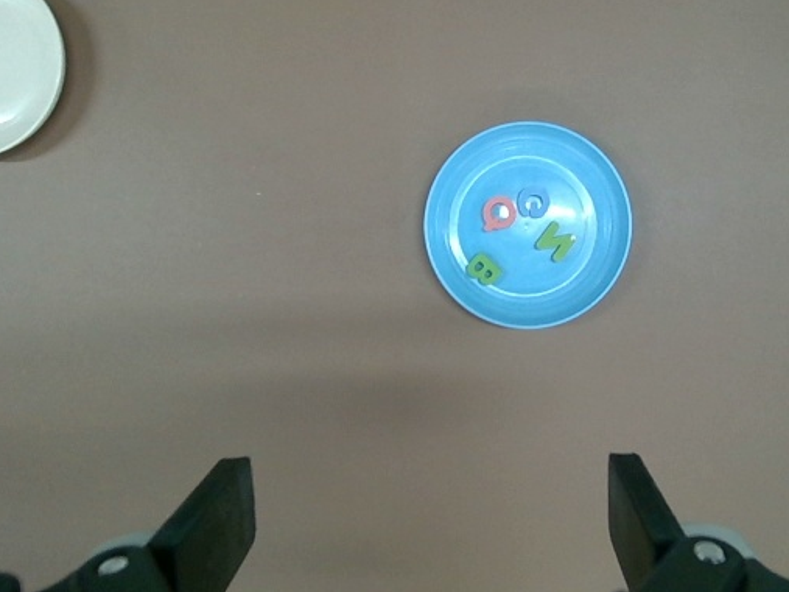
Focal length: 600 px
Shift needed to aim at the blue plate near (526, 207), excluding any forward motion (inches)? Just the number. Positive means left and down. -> (-2.8, -1.8)
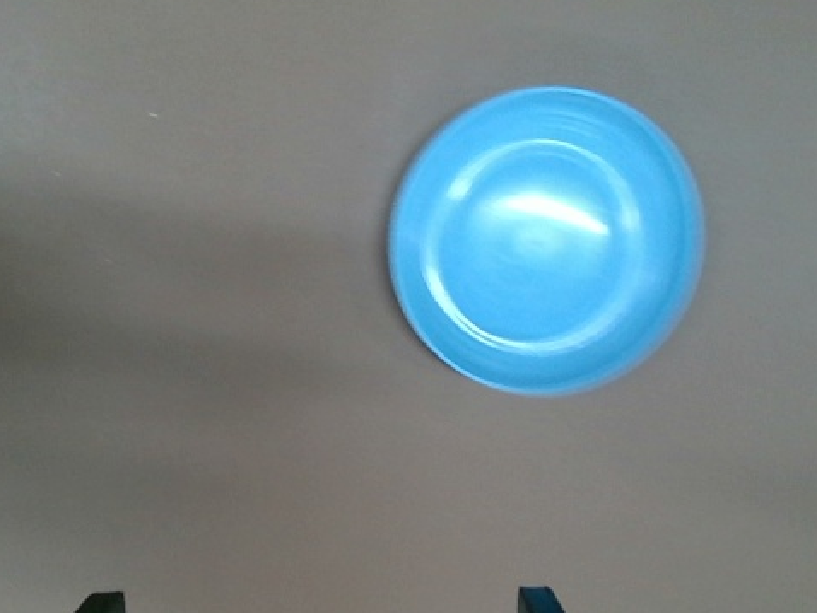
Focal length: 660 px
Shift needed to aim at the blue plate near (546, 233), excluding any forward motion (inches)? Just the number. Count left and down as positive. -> (-5.3, -4.4)
